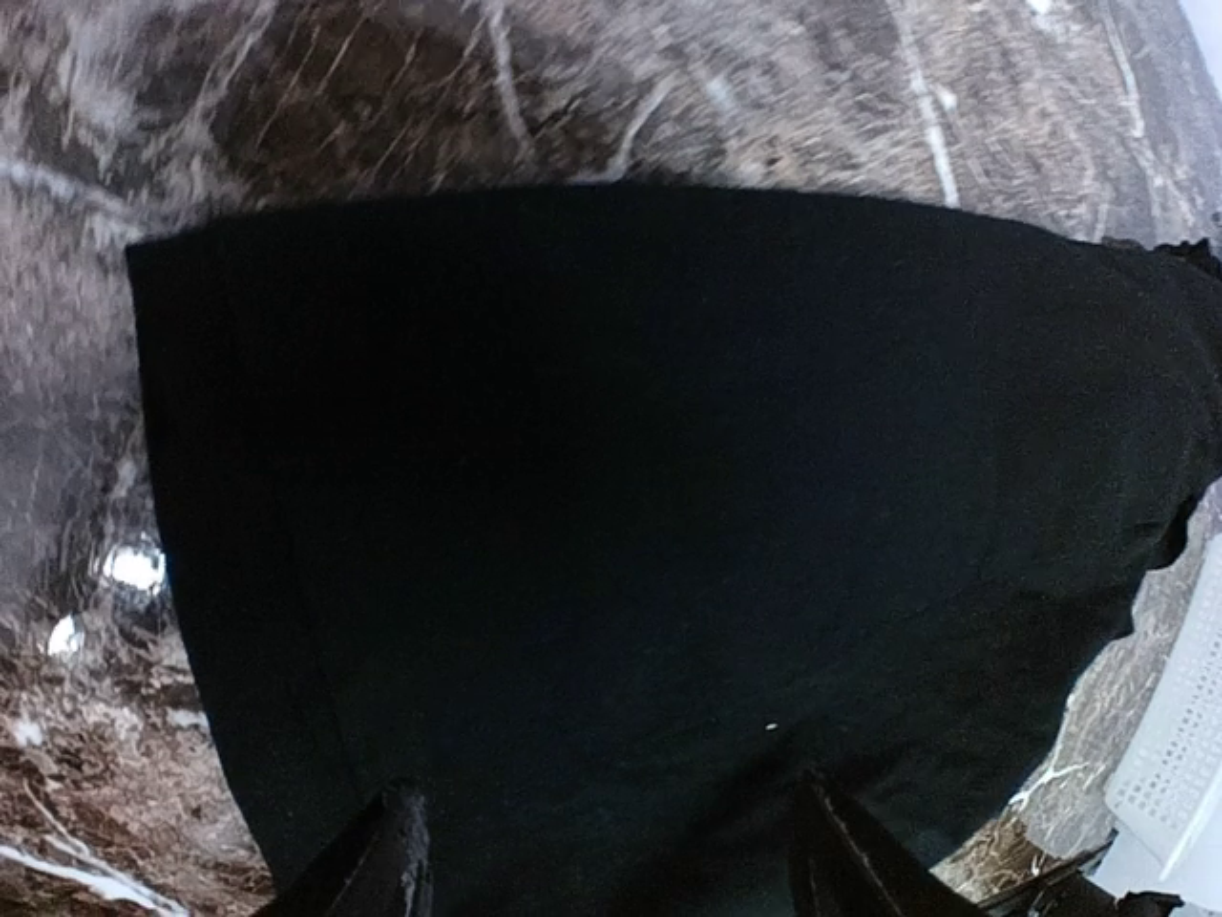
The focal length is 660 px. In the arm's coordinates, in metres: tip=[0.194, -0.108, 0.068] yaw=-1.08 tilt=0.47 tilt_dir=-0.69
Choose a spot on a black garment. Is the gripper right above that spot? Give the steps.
Black garment: at (592, 511)
Spot straight below the gripper: (496, 642)
Offset right in the picture ≈ 0.025 m
Offset up in the picture ≈ 0.028 m
Picture right, in the arm's axes = (cos(yaw), sin(yaw)) = (cos(-1.08), sin(-1.08)) = (0.471, -0.882)
Picture up, in the arm's axes = (-sin(yaw), cos(yaw)) = (0.882, 0.471)
Move = offset right × picture right + offset up × picture up = 0.025 × (0.471, -0.882) + 0.028 × (0.882, 0.471) = (0.036, -0.009) m
New position = tip + move = (0.194, -0.108) + (0.036, -0.009) = (0.230, -0.117) m
Distance to move = √(0.036² + (-0.009)²) = 0.037 m
Lined up (within 0.02 m)? 0.037 ≥ 0.02, so no
